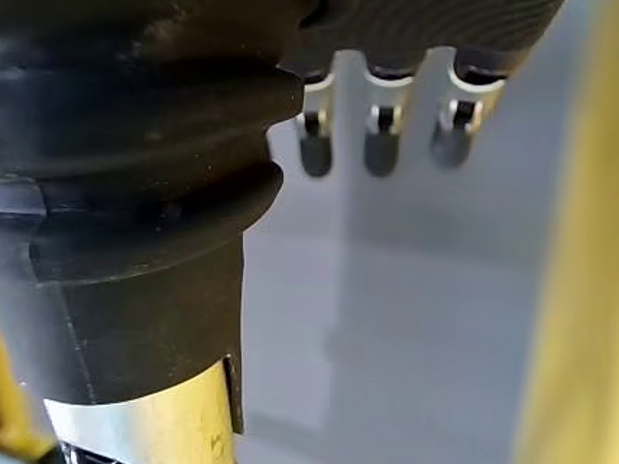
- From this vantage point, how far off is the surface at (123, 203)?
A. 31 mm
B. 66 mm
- B
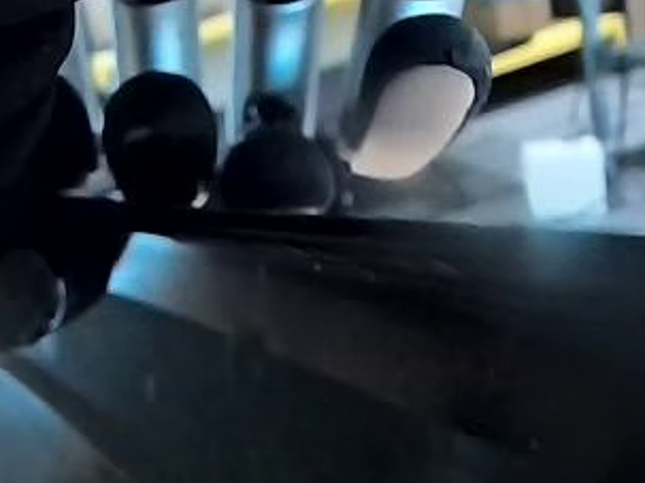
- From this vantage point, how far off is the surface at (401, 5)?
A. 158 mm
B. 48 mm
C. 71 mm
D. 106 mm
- D
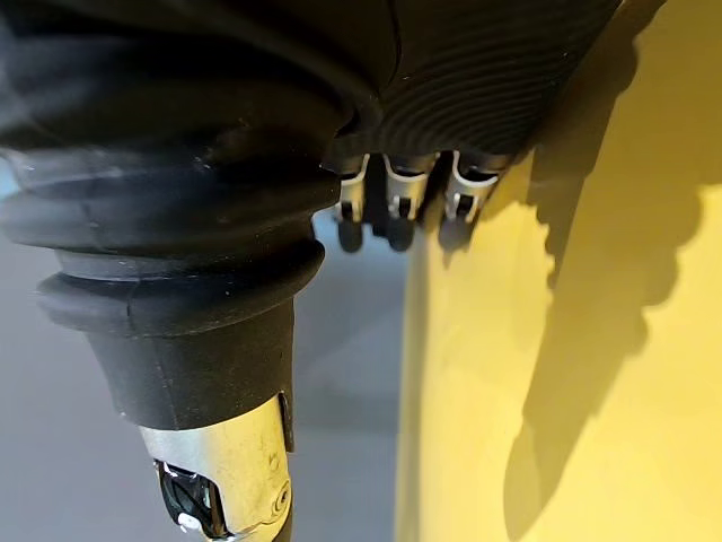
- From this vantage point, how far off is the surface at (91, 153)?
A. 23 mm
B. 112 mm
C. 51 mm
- C
